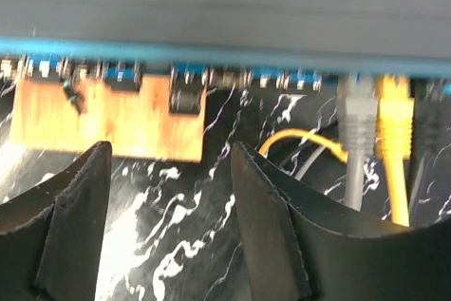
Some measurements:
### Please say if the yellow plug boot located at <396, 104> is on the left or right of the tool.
Right

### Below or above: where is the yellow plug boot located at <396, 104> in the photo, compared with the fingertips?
Above

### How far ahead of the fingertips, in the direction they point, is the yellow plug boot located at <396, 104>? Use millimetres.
9 mm

